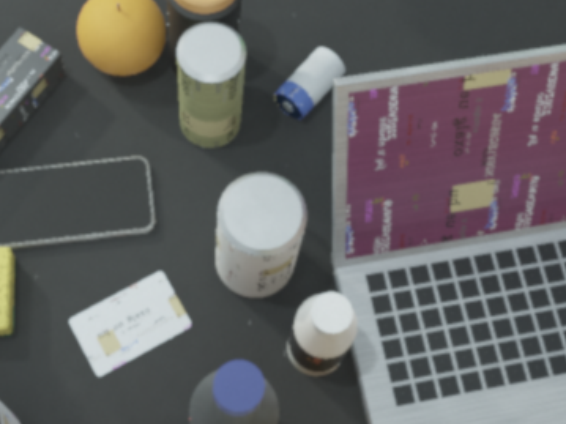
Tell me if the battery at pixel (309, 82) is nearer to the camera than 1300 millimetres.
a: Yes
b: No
a
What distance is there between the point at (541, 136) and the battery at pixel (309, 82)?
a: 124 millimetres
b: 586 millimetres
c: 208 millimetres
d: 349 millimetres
c
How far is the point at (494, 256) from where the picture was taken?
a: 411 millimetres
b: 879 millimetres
b
